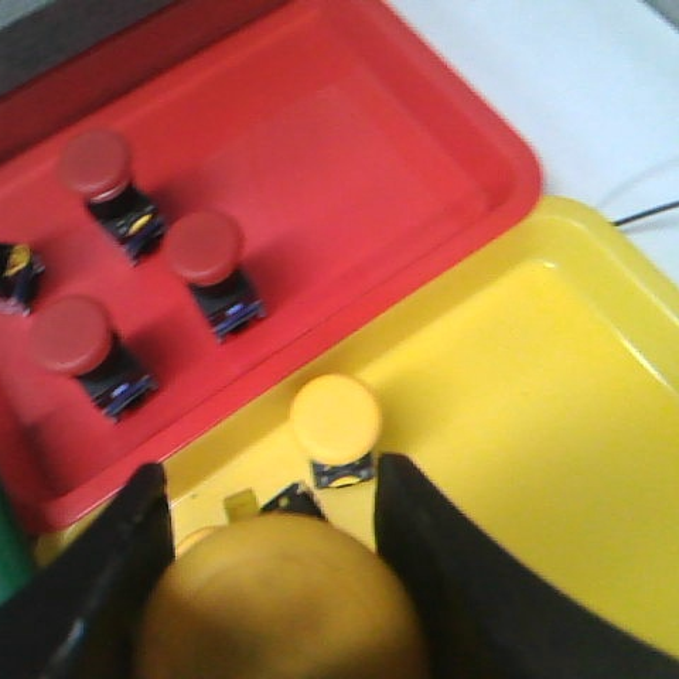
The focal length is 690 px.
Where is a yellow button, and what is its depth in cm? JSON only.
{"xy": [335, 416], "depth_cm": 28.7}
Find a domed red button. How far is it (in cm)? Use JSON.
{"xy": [204, 244], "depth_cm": 32.4}
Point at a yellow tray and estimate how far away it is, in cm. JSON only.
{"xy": [549, 378], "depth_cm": 35.6}
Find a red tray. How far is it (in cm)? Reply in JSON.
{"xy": [317, 126], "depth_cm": 43.6}
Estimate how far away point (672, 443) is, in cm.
33.5
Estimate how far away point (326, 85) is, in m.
0.448
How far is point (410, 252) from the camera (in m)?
0.393
